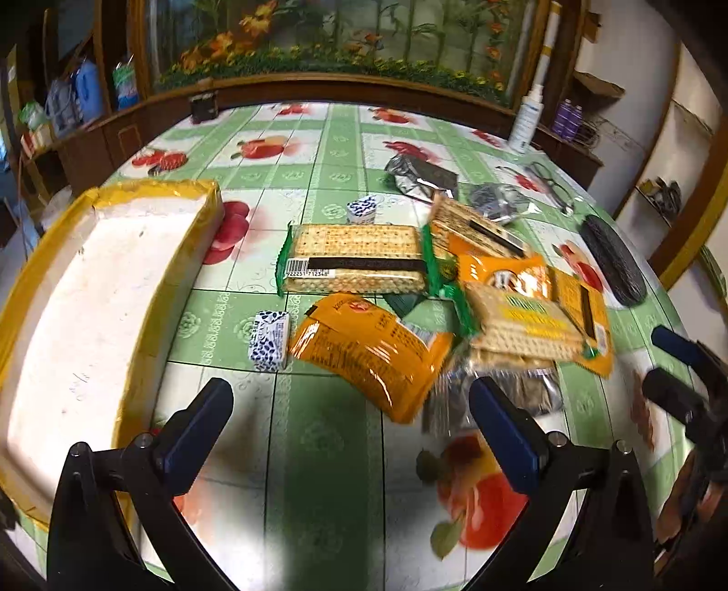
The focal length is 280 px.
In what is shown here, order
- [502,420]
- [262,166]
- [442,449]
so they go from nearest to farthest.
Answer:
[502,420], [442,449], [262,166]

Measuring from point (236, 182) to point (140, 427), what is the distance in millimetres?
256

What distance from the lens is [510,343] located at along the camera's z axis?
13.6 centimetres

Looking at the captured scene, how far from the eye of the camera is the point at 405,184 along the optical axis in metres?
0.265

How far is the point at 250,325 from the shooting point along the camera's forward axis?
0.565 feet

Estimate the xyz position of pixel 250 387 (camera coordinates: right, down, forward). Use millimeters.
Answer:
(-57, 51, 148)

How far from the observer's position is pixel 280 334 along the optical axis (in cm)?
15.5

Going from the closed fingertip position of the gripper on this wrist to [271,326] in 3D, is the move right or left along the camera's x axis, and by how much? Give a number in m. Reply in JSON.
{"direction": "left", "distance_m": 0.045}

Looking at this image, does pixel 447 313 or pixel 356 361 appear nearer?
pixel 356 361

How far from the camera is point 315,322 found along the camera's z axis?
16.2 centimetres

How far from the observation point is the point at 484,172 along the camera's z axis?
35.6 cm

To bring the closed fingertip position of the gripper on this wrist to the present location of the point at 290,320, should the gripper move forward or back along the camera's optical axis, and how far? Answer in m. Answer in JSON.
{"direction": "forward", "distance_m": 0.046}

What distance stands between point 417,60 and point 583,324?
4.229 feet

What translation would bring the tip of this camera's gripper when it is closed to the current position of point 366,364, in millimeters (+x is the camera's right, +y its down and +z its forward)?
(9, 0, 14)

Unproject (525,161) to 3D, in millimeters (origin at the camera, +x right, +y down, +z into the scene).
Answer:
(329, -256, 403)

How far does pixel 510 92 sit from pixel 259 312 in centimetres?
152.0

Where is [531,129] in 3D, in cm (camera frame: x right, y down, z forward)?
(38.8, -36.0, 42.5)

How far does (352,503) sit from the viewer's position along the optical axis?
0.115 metres

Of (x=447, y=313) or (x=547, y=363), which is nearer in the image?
(x=547, y=363)

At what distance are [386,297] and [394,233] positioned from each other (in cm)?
4.5

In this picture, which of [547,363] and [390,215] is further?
[390,215]

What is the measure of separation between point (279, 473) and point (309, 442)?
0.078 feet

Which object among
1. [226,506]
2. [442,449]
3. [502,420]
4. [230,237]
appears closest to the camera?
[502,420]

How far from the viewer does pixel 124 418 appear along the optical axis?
0.095m

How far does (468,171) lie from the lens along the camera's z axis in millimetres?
350

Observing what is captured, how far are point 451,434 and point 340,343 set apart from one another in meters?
0.084

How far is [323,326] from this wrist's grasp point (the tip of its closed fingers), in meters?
0.038
